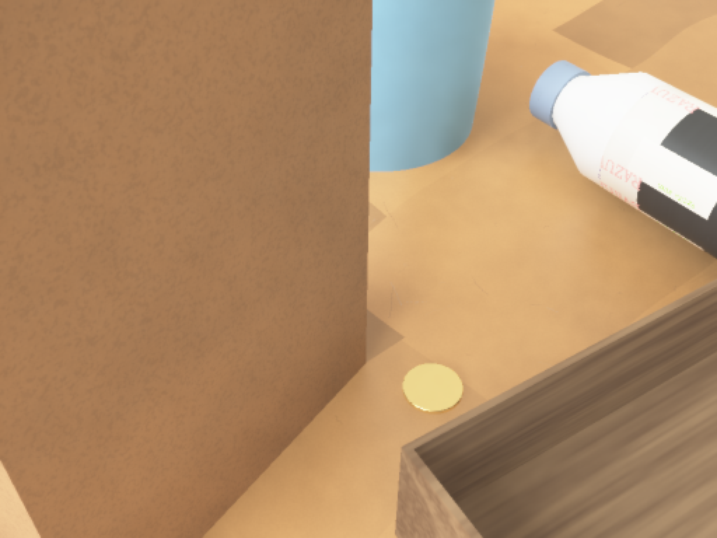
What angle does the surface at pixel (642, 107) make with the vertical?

64 degrees

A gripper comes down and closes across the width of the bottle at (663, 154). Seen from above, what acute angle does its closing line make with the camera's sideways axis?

39 degrees

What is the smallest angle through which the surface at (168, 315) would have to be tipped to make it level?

90 degrees

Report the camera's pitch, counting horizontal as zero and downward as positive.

44 degrees

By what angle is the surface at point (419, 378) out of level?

0 degrees

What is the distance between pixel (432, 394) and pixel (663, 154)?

14 centimetres

